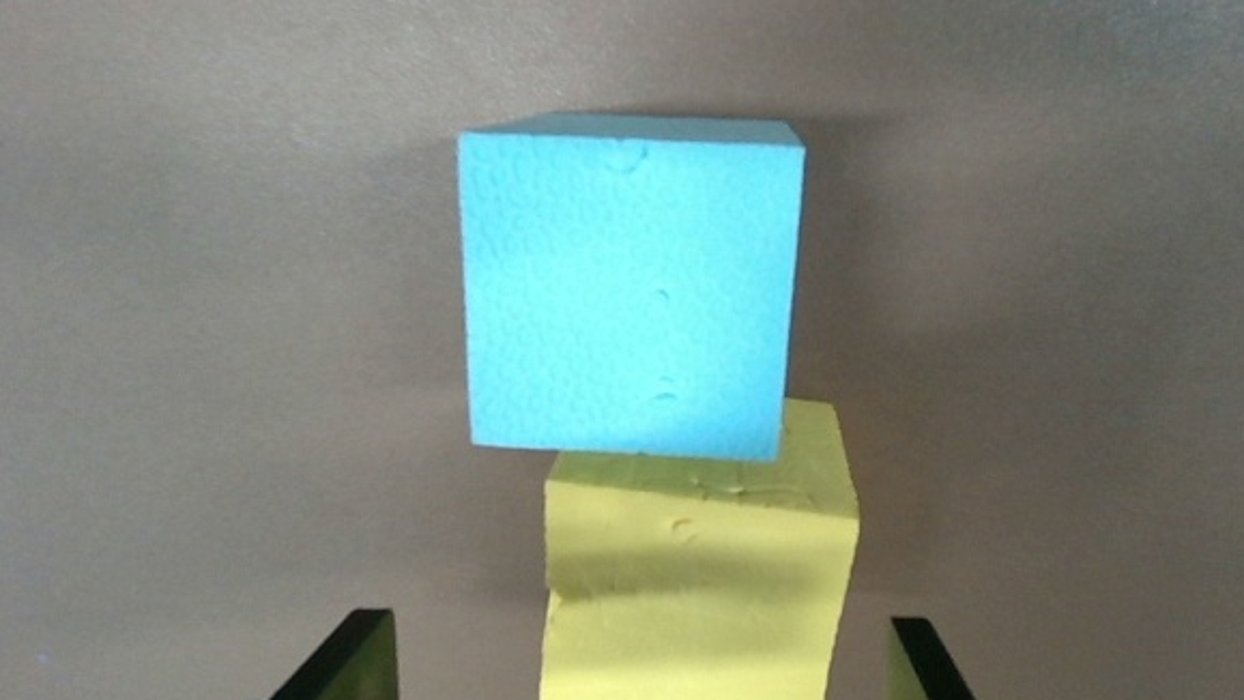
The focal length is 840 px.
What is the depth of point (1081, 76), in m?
0.189
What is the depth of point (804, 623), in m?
0.172
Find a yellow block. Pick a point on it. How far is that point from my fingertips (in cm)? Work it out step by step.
Where the fingertips would meet: pixel (641, 661), depth ~ 16.4 cm
Yellow block: pixel (699, 572), depth ~ 17.0 cm
Forward = object depth - fingertip depth = 17.0 - 16.4 = 0.6 cm
Right of the fingertips ~ 1.1 cm
Down from the fingertips ~ -1.6 cm
Straight-line distance = sqrt(forward**2 + right**2 + down**2) = sqrt(0.6**2 + 1.1**2 + (-1.6)**2) = 2.0 cm
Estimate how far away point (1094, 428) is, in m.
0.217
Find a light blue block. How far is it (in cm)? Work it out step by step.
Position in the image: (628, 239)
Edge pixels: (464, 279), (790, 291)
Apparent size = sqrt((790 - 464)**2 + (291 - 279)**2) = 326 px
Physical size ~ 5.8 cm
Depth = focal length * physical size / apparent size = 840 * 5.8 / 326 = 14.9 cm
